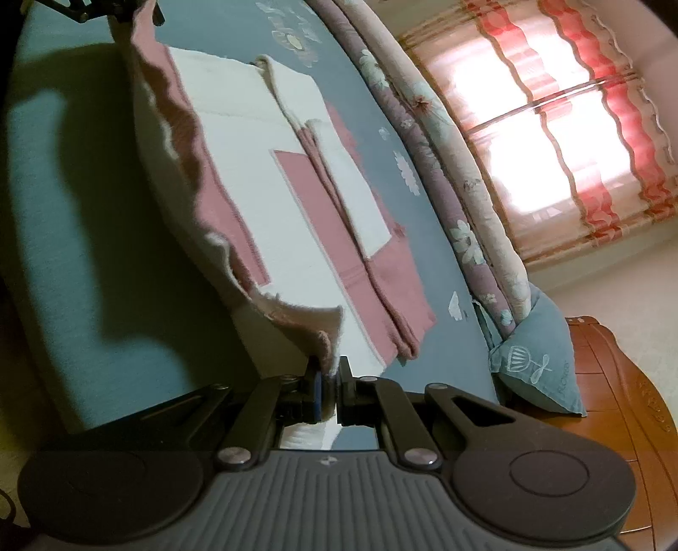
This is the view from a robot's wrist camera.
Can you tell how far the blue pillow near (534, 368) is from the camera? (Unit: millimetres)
About 839 millimetres

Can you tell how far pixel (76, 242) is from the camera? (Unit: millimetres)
About 139 millimetres

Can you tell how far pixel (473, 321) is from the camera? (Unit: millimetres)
About 918 millimetres

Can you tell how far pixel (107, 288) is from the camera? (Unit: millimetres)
About 151 millimetres

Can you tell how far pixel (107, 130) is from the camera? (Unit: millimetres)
About 167 millimetres

